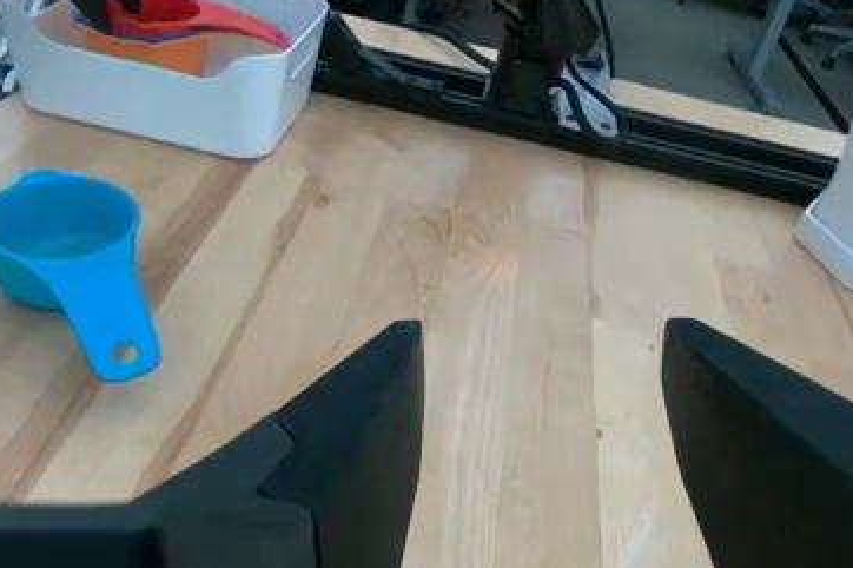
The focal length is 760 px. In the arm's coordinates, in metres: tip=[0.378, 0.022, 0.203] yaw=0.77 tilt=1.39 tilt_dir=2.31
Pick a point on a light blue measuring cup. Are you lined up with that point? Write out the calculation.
Light blue measuring cup: pixel (57, 225)
Where the gripper would land if lowered straight down: below the picture
Gap right in the picture ≈ -0.196 m
Gap up in the picture ≈ 0.250 m
Picture right, in the arm's axes = (cos(yaw), sin(yaw)) = (cos(0.77), sin(0.77)) = (0.718, 0.696)
Picture up, in the arm's axes = (-sin(yaw), cos(yaw)) = (-0.696, 0.718)
Move = gap right * picture right + gap up * picture up = -0.196 * (0.718, 0.696) + 0.250 * (-0.696, 0.718) = (-0.315, 0.043) m
New position = tip + move = (0.378, 0.022) + (-0.315, 0.043) = (0.063, 0.065) m
Distance to move = sqrt((-0.315)^2 + 0.043^2) = 0.318 m
Lined up (within 0.02 m)? 0.318 >= 0.02, so no
